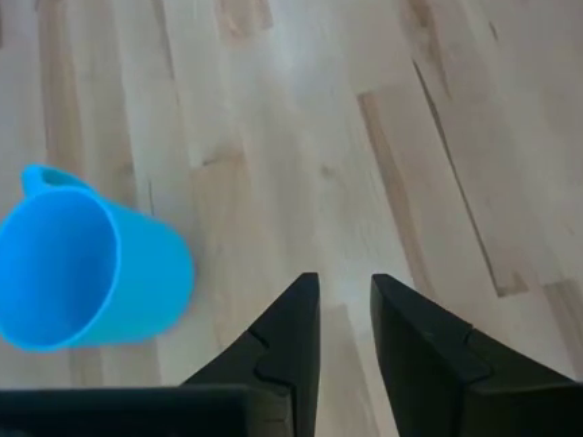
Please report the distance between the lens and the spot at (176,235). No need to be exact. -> 12 inches
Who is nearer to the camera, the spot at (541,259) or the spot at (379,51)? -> the spot at (541,259)
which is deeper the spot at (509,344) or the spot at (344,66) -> the spot at (344,66)
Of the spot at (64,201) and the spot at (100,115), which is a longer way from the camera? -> the spot at (100,115)
